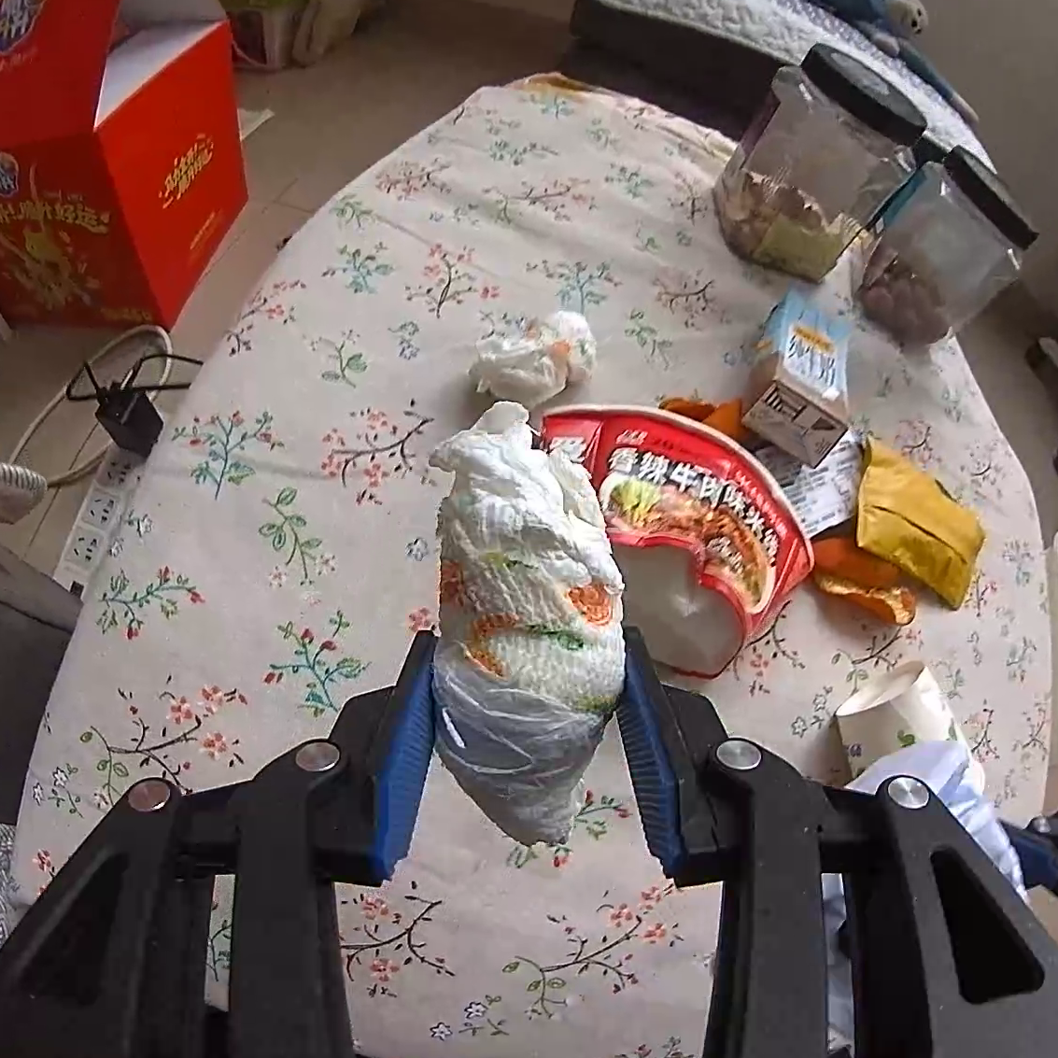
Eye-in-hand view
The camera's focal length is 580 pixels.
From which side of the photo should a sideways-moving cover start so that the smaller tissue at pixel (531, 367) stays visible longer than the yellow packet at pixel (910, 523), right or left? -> right
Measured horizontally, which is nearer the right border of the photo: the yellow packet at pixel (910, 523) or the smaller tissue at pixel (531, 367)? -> the yellow packet
